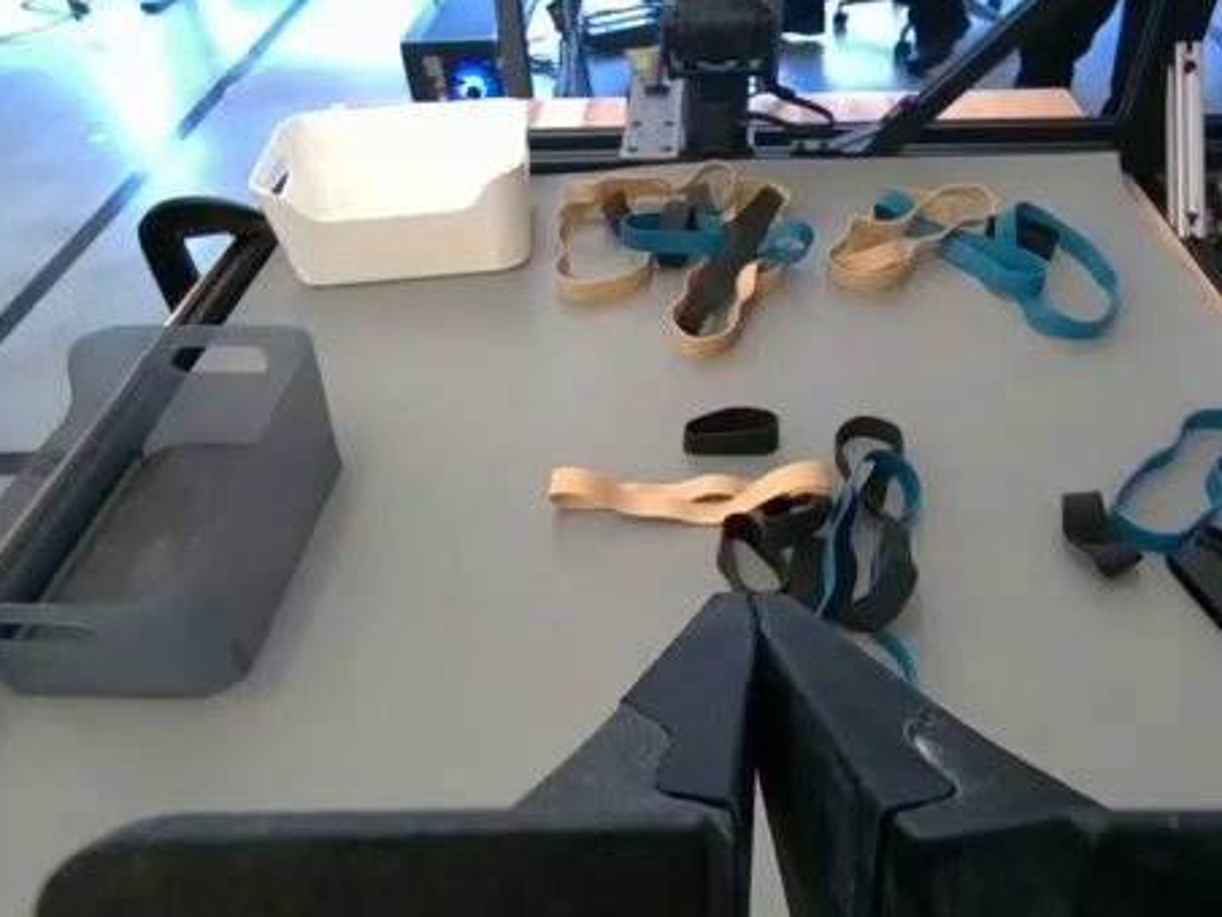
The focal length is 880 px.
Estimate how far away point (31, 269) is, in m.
2.37
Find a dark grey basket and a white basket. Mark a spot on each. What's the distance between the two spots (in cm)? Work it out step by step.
Dark grey basket: at (217, 436), depth: about 51.6 cm
White basket: at (428, 220), depth: about 62.5 cm
Offset across the image: about 18.7 cm
Depth offset = 62.5 - 51.6 = 10.9 cm
Straight-line distance = sqrt(offset across the image^2 + depth offset^2) = sqrt(18.7^2 + 10.9^2) = 21.6 cm
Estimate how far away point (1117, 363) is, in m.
0.55
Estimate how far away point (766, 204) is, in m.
0.62
